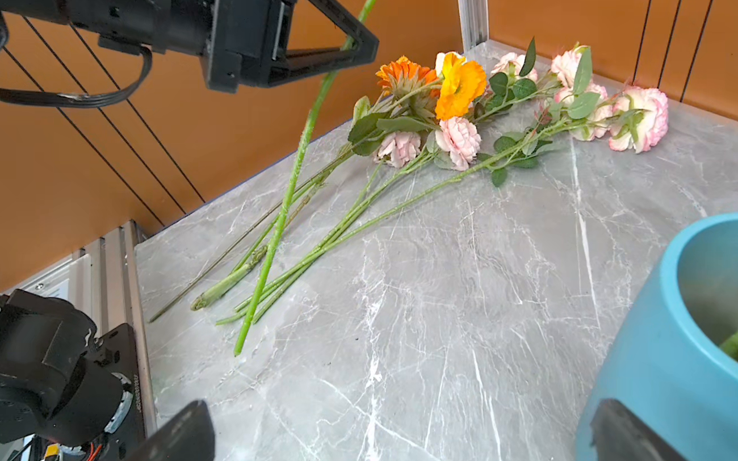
[request] I want to know how far the blue vase at (666, 342) is from the surface at (546, 226). I need it in cm. Number only.
[reply] 30.8
[request] I want to know how far the surface at (561, 336) is from the surface at (606, 183). I need it in cm. Number only.
[reply] 20.2
[request] I want to know how far the surface at (390, 126) is from the surface at (596, 133). I need it in cm. Number only.
[reply] 27.2
[request] I want to know how far the surface at (61, 206) is from the surface at (415, 195). I need it in cm. Number only.
[reply] 52.1
[request] Tell me which of the surface at (561, 336) and the blue vase at (666, 342) is more distant from the lens.
[reply] surface at (561, 336)
[request] Compare the depth of the surface at (546, 226) and the surface at (415, 195); which is closer to the camera?
[reply] surface at (546, 226)
